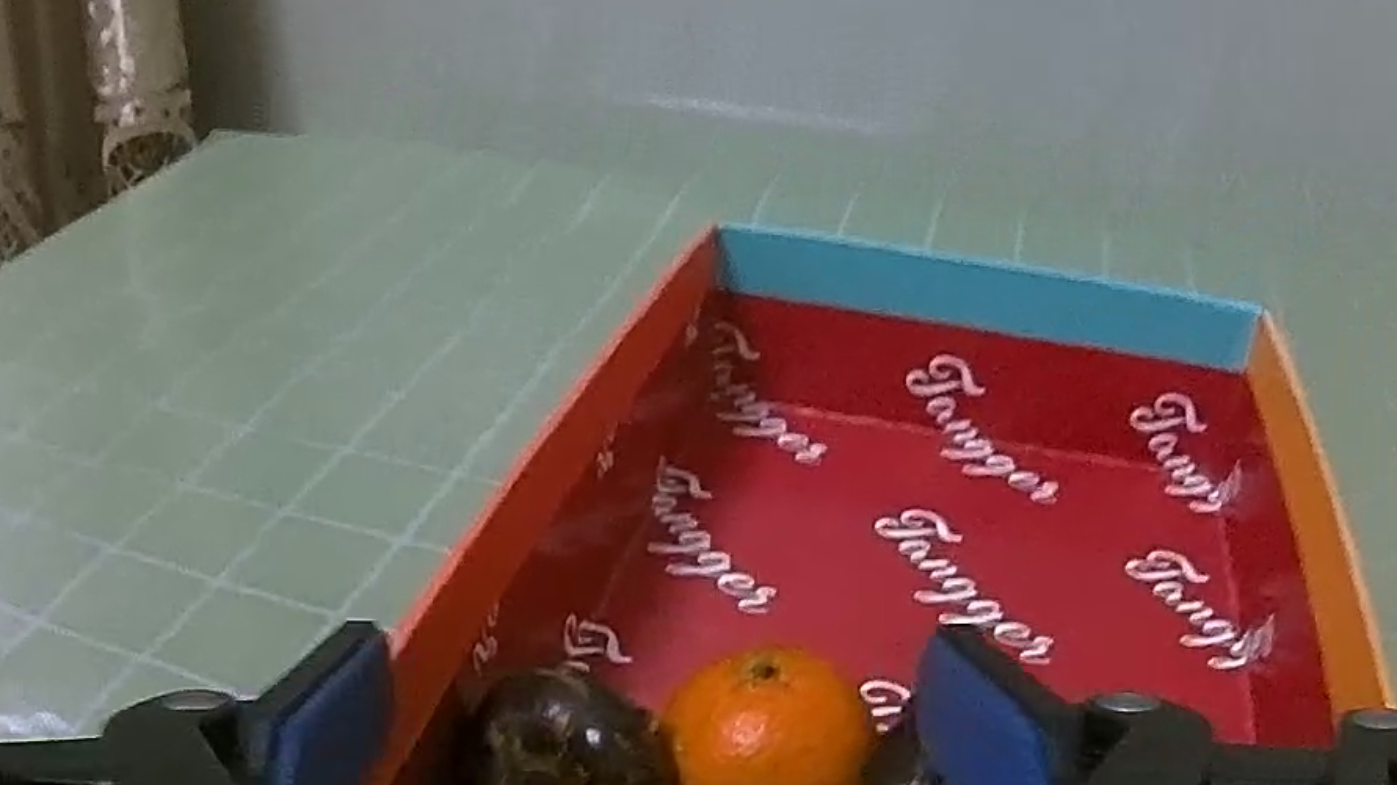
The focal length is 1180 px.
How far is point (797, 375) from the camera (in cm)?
35.6
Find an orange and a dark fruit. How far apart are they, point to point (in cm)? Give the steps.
Orange: pixel (769, 734), depth ≈ 19.9 cm
Dark fruit: pixel (568, 776), depth ≈ 19.1 cm
Difference in the image plane ≈ 3.5 cm
Depth difference = 19.9 − 19.1 = 0.8 cm
Straight-line distance = √(difference in the image plane² + depth difference²) = √(3.5² + 0.8²) = 3.6 cm
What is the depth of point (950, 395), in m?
0.344
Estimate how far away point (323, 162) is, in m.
0.579
